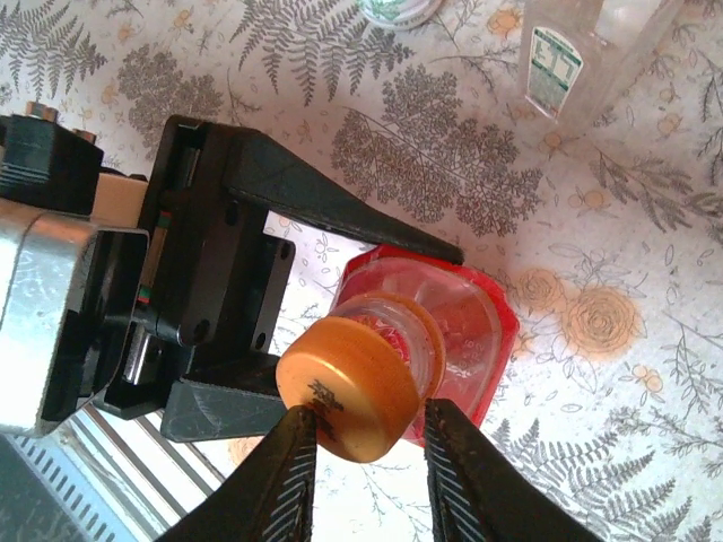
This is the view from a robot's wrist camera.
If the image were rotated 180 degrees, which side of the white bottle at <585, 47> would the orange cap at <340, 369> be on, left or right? Right
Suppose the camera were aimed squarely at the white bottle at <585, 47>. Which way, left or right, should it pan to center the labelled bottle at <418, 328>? Left
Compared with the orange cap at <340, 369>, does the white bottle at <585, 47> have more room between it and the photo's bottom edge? Yes
